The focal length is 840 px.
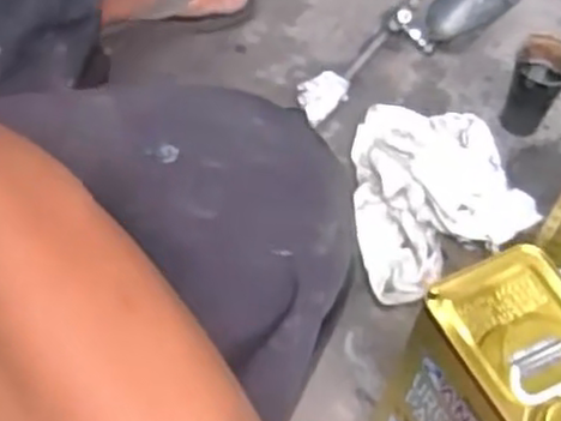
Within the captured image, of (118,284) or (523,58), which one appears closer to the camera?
(118,284)

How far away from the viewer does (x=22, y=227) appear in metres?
0.256

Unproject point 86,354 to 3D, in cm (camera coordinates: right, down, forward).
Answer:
(-5.8, 4.3, 25.3)

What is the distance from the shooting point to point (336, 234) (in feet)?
1.134

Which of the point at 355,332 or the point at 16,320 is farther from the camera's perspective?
the point at 355,332

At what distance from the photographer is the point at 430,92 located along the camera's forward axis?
3.438ft

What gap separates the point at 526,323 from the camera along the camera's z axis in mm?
568

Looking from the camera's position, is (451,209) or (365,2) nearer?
(451,209)

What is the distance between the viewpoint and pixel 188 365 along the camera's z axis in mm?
265

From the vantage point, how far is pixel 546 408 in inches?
20.86

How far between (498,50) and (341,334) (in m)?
0.471

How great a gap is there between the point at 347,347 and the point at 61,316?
57.2 centimetres

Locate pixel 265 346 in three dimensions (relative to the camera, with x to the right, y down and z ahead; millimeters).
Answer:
(-6, 54, 337)

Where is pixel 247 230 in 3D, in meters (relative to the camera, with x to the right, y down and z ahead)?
(-0.012, 0.008, 0.325)

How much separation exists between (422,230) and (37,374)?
2.178ft

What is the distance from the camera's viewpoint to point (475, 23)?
1001 mm

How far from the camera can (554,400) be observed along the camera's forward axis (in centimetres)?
53.6

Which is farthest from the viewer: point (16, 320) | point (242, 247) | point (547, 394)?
point (547, 394)

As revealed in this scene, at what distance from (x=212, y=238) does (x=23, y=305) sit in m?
0.089

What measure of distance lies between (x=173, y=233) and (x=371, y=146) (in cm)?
65.1

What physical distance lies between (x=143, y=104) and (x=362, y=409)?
50.9 centimetres

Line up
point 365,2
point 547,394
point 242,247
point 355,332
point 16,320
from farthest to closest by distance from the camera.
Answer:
point 365,2
point 355,332
point 547,394
point 242,247
point 16,320

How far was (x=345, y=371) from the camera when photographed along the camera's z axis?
2.601 ft
